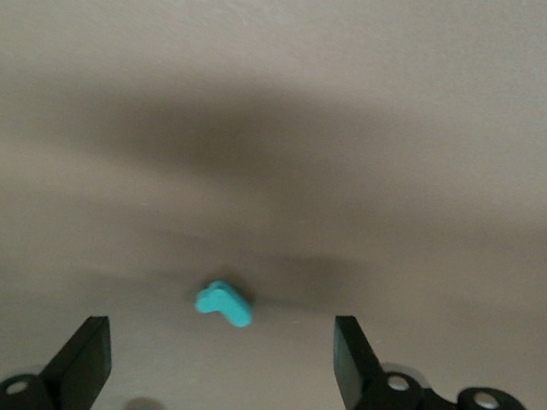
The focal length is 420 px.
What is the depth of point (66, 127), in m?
0.18
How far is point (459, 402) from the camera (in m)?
0.10
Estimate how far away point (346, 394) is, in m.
0.13
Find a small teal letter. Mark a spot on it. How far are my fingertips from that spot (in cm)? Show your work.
Where the fingertips would meet: pixel (222, 328), depth ≈ 16.4 cm
Small teal letter: pixel (224, 304), depth ≈ 19.9 cm
Ahead = object depth - fingertip depth = 19.9 - 16.4 = 3.5 cm
Right of the fingertips ≈ -0.1 cm
Down from the fingertips ≈ 0.1 cm
Straight-line distance = √(ahead² + right² + down²) = √(3.5² + (-0.1)² + 0.1²) = 3.5 cm
